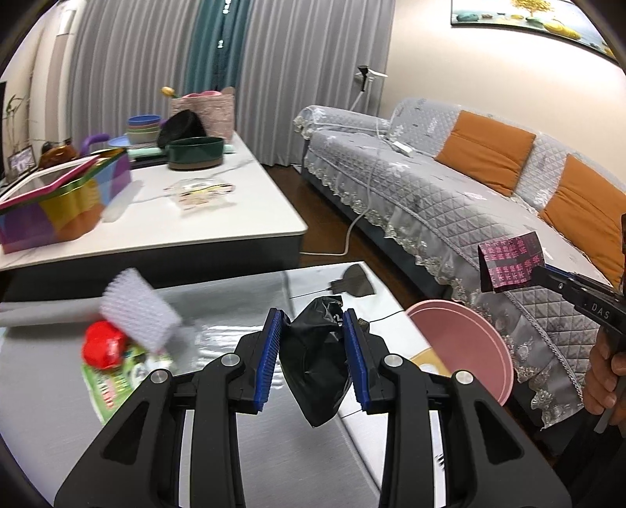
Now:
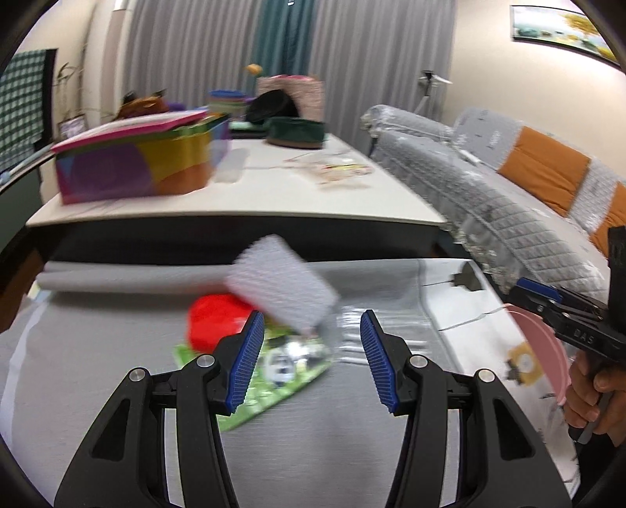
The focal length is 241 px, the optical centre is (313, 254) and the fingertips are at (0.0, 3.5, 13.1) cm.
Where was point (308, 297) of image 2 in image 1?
[150, 321]
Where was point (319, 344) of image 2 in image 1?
[169, 360]
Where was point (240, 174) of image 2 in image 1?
[124, 211]
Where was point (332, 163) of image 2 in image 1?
[188, 190]
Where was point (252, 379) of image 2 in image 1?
[122, 389]
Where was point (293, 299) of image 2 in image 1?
[139, 323]
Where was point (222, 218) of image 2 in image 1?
[97, 257]
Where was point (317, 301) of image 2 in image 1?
[157, 324]
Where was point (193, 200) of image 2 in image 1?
[82, 243]
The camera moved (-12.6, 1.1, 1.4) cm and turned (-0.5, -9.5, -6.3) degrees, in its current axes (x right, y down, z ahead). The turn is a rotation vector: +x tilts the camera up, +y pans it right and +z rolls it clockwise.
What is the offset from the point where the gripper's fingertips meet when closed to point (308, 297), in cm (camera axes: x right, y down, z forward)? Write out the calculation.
Match in image 1: (150, 321)
Lens distortion: too large to triangulate
Depth by eye ≈ 19.9 cm
Right of the camera = (x − centre x) × depth ÷ focal length = (308 − 313) × 19.9 ÷ 241 = -0.4 cm
Down from the camera = (y − centre y) × depth ÷ focal length = (297 − 254) × 19.9 ÷ 241 = 3.6 cm
Offset = (right, down, depth) − fingertips = (-0.4, 3.6, 19.9) − (0.0, 3.5, 13.1) = (-0.4, 0.1, 6.8) cm
Would the fingertips close on that exact spot? no
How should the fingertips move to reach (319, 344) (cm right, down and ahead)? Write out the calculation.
Match in image 1: (169, 360)
Lens distortion: too large to triangulate
Depth by eye ≈ 20.1 cm
Right of the camera ≈ 0.5 cm
Down from the camera ≈ 7.9 cm
Offset = (right, down, depth) − fingertips = (0.5, 7.9, 20.1) − (0.0, 3.5, 13.1) = (0.5, 4.4, 7.0) cm
Would the fingertips close on that exact spot? no
